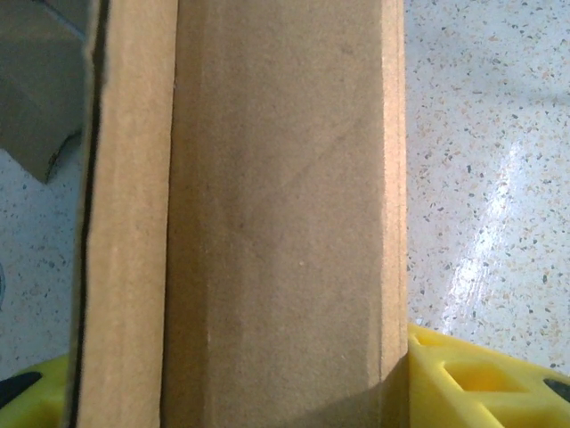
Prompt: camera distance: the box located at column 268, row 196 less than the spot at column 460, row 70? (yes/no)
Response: Yes

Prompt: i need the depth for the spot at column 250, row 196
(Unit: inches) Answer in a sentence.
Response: The camera sees the spot at column 250, row 196 at a depth of 2.5in.

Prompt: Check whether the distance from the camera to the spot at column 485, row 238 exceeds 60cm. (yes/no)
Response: No

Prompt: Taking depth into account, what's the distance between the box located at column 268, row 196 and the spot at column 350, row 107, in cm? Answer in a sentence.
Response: Measured in 3D, the distance from the box located at column 268, row 196 to the spot at column 350, row 107 is 2.3cm.

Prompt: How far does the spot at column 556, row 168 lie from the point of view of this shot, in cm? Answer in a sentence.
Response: Along the camera's viewing axis, the spot at column 556, row 168 is 22.9cm out.

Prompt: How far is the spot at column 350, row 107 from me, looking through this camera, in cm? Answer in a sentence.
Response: The distance between the lens and the spot at column 350, row 107 is 6.5cm.

